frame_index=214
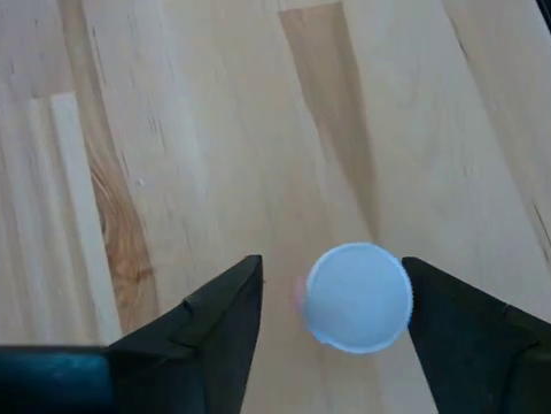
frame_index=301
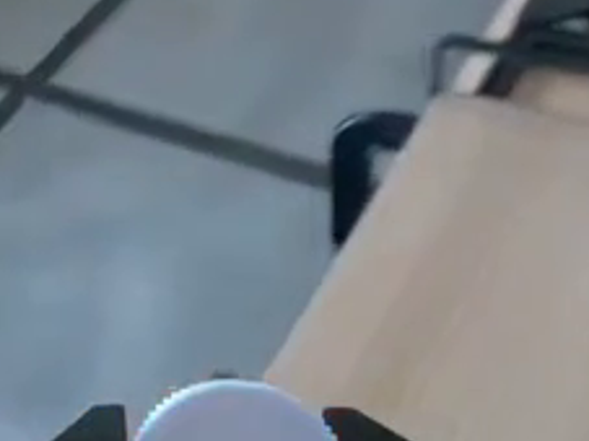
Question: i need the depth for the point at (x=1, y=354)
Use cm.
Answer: 157.5 centimetres.

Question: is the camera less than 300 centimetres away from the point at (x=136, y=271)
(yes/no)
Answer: Yes.

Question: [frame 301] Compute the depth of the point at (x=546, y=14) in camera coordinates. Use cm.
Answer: 70.9 centimetres.

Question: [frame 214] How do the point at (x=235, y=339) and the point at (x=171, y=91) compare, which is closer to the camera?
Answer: The point at (x=235, y=339).

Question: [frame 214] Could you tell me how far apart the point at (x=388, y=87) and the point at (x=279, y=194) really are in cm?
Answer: 7.4 centimetres.

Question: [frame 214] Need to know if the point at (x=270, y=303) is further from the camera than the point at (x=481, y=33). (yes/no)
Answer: No.

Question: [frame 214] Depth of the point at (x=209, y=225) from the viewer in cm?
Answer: 15.6 centimetres.

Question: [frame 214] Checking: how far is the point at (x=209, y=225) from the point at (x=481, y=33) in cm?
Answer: 16.6 centimetres.

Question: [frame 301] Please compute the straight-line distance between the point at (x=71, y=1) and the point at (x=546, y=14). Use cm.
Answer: 187.1 centimetres.

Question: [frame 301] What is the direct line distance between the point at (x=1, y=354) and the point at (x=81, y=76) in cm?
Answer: 82.8 centimetres.

